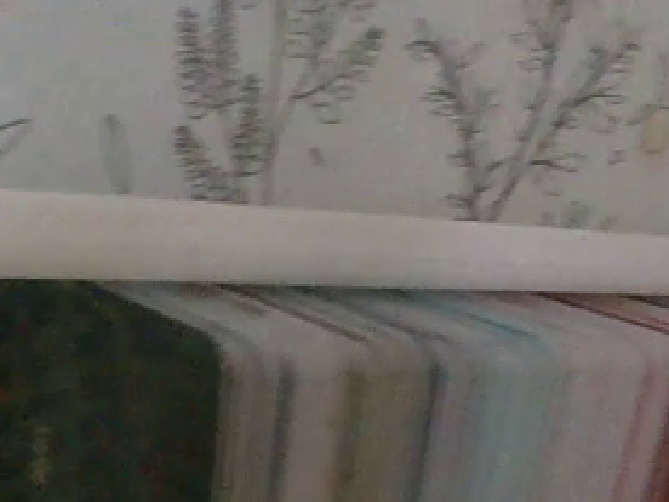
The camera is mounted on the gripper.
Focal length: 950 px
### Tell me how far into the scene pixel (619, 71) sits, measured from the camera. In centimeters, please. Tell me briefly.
In this image, the depth of pixel (619, 71) is roughly 18.4 centimeters.

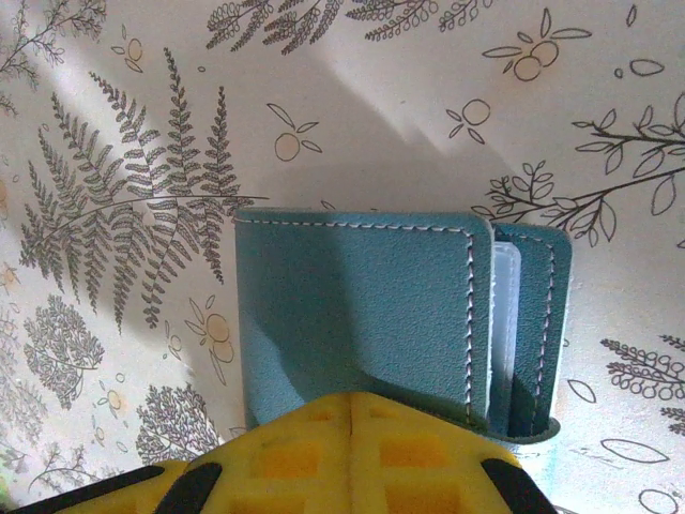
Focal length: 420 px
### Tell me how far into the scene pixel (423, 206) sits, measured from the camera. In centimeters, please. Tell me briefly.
In this image, the depth of pixel (423, 206) is roughly 10.1 centimeters.

